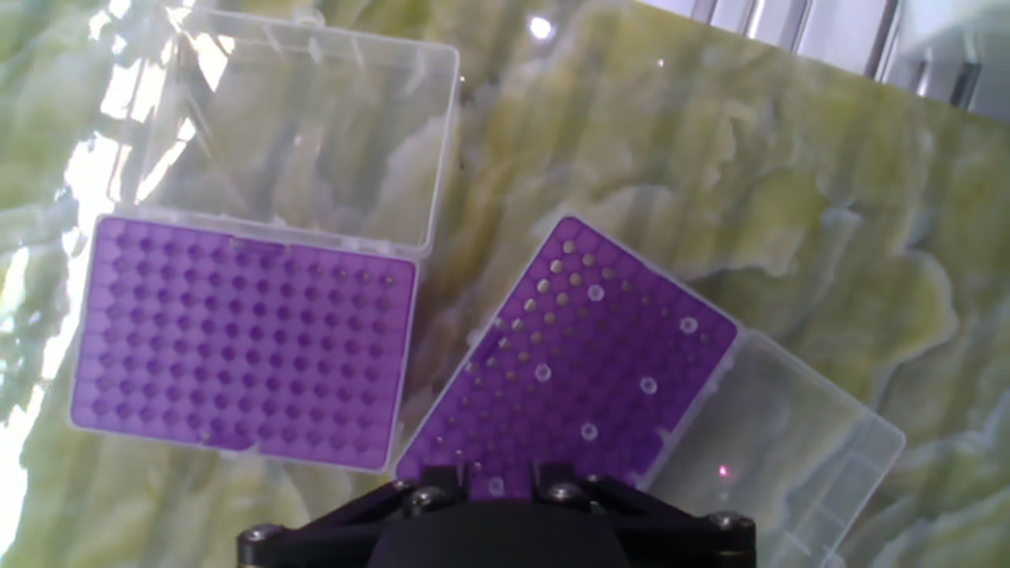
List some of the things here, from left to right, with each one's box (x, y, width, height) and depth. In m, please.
1. purple pipette tip box: [69, 216, 348, 254]; 0.267 m
2. purple pipette tip box: [396, 218, 343, 281]; 0.268 m

